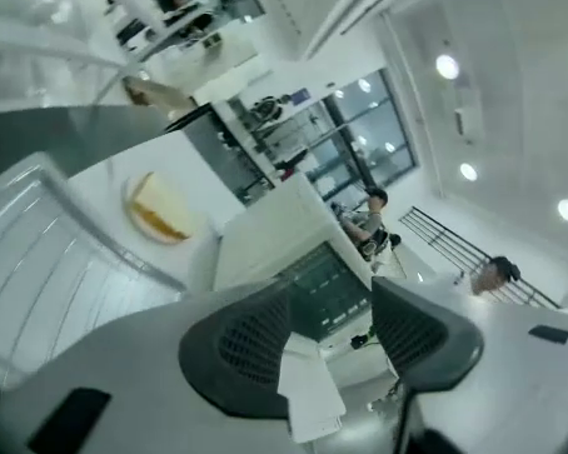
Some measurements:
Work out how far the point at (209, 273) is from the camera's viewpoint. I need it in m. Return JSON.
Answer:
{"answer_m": 0.402}
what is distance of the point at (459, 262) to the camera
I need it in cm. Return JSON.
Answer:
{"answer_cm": 327.1}
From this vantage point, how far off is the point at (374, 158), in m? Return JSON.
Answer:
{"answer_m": 4.572}
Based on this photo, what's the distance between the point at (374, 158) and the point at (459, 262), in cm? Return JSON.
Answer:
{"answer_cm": 352.6}
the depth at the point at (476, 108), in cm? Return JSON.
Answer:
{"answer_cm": 213.6}
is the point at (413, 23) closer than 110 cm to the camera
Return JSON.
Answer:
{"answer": false}
